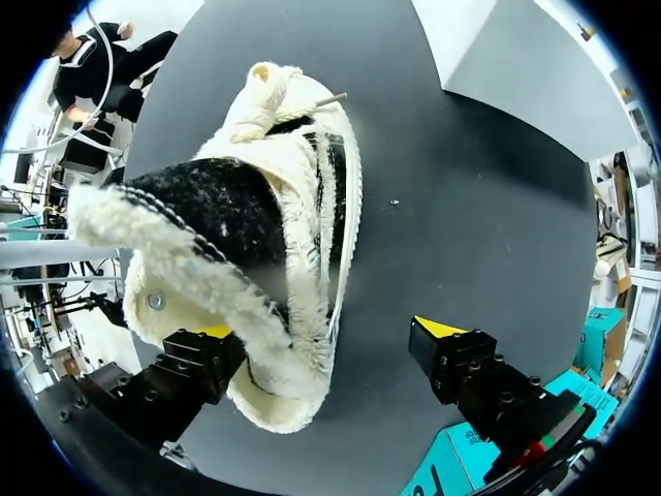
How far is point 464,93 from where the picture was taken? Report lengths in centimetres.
about 14.3 cm

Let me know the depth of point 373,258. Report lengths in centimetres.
about 15.6 cm

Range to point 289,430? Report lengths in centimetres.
about 11.0 cm

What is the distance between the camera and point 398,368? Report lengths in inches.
about 6.2 in

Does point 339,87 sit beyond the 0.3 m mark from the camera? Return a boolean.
false

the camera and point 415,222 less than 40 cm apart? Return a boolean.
true

